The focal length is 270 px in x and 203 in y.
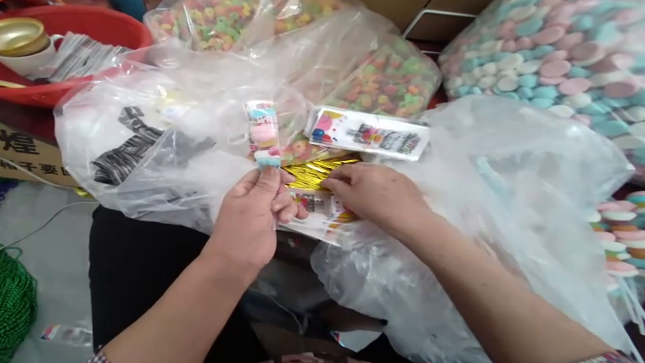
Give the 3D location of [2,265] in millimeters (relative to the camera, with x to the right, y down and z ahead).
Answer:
(-1002, 364, 640)

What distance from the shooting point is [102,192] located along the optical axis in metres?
0.244

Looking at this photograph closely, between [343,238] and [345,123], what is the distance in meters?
0.189

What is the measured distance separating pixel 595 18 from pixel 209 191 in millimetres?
521

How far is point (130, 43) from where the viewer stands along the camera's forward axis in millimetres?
369

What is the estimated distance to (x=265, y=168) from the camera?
0.808ft

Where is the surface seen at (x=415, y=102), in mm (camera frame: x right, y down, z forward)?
(133, -160, 440)

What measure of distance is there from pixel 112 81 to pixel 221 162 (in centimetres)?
19.6

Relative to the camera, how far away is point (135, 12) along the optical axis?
407 millimetres

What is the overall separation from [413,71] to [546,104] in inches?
7.01

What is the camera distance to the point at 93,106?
22.7 cm

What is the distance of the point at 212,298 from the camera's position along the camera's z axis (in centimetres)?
21.1

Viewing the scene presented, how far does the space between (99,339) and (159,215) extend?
0.584ft

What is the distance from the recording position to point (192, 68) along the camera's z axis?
31.1 cm

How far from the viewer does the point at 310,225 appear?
33.8 cm

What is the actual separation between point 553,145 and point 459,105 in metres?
0.117

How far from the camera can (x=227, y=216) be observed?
0.217 meters

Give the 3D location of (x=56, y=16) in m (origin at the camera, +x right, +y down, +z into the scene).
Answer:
(-0.442, -0.370, 0.322)
